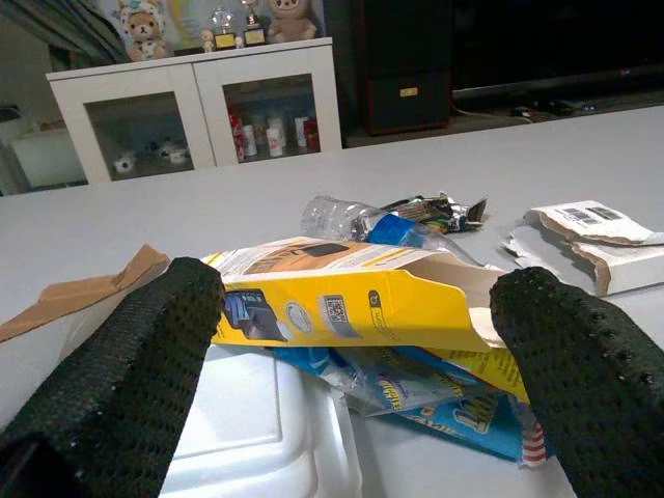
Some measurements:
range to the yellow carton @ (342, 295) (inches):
5.5
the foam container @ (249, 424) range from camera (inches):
6.7
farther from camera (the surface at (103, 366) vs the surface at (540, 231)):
surface at (540, 231)
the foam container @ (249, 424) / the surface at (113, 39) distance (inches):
58.3
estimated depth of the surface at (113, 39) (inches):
51.0
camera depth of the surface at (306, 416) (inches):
6.9
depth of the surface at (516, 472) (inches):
6.8
